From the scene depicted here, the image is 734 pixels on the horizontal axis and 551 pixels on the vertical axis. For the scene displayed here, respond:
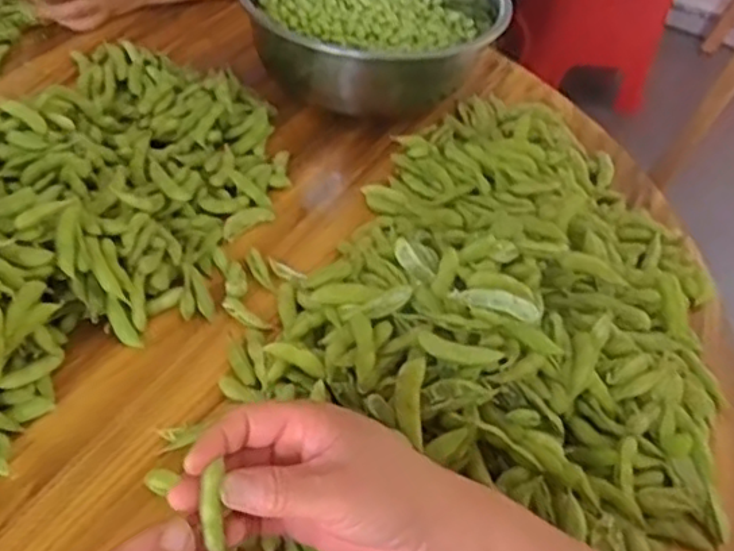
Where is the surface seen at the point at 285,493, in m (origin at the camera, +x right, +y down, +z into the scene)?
(-0.038, 0.100, 0.343)

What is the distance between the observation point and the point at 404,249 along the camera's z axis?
1.751ft

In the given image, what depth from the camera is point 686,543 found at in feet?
1.56

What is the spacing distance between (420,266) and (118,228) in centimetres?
21.4

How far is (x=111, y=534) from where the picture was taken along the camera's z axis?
16.39 inches

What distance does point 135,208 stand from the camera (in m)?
0.55

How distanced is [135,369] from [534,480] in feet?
0.86

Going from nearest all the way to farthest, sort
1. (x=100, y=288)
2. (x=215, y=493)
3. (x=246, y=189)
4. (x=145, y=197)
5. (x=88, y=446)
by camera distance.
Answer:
(x=215, y=493), (x=88, y=446), (x=100, y=288), (x=145, y=197), (x=246, y=189)

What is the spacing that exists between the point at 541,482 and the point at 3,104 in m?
0.51

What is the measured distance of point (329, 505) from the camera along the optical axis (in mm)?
344

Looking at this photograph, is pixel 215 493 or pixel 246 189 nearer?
pixel 215 493

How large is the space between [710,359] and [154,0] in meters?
0.67

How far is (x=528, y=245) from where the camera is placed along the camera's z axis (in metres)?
0.56

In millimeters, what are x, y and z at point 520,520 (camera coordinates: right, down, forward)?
(74, 120, 376)

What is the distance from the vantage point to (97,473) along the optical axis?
1.450 ft

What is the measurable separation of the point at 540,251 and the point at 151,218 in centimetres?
28.7

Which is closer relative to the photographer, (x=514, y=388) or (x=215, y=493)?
(x=215, y=493)

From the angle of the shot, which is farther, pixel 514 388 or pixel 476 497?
pixel 514 388

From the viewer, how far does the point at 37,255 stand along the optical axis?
46.9cm

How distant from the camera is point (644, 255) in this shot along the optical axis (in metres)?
0.64

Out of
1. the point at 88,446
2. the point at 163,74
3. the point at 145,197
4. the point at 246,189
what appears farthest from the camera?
the point at 163,74

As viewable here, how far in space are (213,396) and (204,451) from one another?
0.14 m

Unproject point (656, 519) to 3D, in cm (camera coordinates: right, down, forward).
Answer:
(17.6, 14.9, 47.9)
